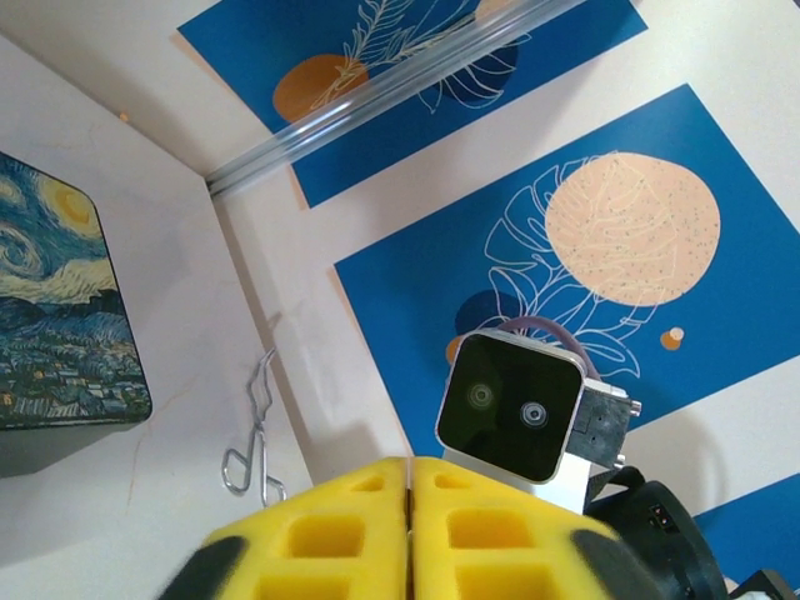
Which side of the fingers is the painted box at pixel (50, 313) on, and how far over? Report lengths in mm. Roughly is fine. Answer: Estimate: 199 millimetres to the left.
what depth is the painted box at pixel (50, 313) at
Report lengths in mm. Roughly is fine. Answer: Close to 273 millimetres.
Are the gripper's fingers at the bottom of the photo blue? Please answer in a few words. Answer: No, they are yellow.
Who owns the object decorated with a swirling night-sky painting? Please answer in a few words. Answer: The photo cannot show that.
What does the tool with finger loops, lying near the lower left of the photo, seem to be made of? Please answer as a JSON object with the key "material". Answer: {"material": "metal"}
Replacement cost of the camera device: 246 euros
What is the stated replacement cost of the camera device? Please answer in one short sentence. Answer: The stated replacement cost is 246 euros.
